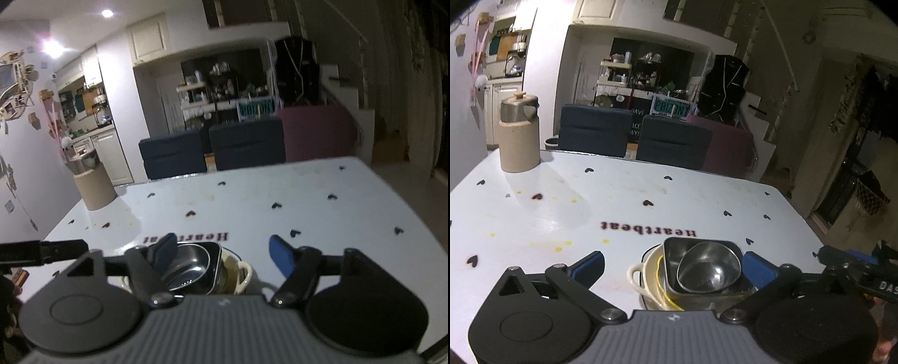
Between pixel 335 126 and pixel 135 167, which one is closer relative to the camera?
pixel 335 126

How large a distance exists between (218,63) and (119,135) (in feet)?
4.663

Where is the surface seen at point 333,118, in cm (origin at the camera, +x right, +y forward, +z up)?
(107.7, 176.2, 70.9)

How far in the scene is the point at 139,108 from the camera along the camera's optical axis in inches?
80.93

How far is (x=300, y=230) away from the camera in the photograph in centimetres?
43.2

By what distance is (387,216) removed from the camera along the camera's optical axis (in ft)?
1.269

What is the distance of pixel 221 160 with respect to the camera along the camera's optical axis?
43.71 inches

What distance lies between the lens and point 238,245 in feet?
1.419

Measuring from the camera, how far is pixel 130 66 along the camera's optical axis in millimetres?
1797

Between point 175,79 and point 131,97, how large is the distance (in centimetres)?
63.0

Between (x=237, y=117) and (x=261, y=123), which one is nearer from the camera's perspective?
(x=261, y=123)

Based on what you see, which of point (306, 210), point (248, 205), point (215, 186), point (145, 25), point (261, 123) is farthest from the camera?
point (145, 25)

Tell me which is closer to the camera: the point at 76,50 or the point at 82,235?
the point at 82,235

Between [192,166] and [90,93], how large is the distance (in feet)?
8.283

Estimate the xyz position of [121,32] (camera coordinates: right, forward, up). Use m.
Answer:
(-1.132, 1.576, 1.728)

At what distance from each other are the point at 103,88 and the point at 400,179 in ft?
12.398

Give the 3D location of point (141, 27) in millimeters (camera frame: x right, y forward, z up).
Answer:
(-865, 1548, 1714)

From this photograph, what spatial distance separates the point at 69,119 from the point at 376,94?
448.3 centimetres

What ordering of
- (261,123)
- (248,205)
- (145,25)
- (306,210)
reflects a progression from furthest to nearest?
1. (145,25)
2. (261,123)
3. (248,205)
4. (306,210)

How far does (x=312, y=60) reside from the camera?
5.307ft

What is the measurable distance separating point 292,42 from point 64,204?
2.324 meters

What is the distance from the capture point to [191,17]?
4.948 feet

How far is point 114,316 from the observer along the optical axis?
4.3cm
